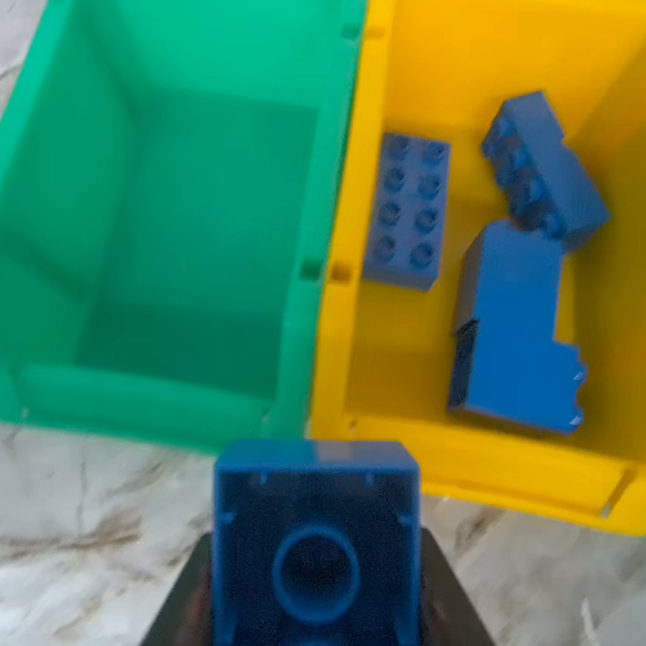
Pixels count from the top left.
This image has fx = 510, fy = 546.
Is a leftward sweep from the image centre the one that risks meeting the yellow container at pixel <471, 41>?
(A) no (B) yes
A
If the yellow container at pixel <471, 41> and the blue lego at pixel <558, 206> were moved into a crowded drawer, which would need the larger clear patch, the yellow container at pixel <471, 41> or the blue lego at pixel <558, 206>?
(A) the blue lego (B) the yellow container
B
